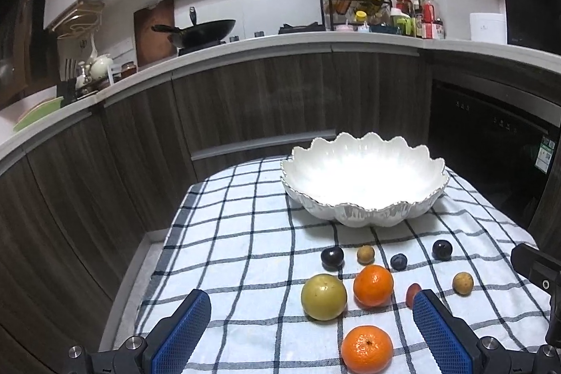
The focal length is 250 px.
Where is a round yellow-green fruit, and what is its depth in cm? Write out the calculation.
Location: (323, 296)
Endpoints: (300, 297), (347, 297)
Size in pixels = 347 − 300 = 47 px
Real size ≈ 4.6 cm
Distance from the camera = focal length × real size ÷ size in pixels = 250 × 4.6 ÷ 47 = 24.5 cm
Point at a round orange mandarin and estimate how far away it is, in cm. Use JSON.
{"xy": [367, 350], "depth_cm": 18.2}
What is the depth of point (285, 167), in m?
0.412
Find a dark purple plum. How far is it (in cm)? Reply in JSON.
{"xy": [333, 257], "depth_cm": 29.7}
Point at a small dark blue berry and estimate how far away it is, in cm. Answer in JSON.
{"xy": [399, 261], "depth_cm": 28.9}
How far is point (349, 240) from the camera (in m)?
0.348
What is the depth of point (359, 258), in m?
0.303
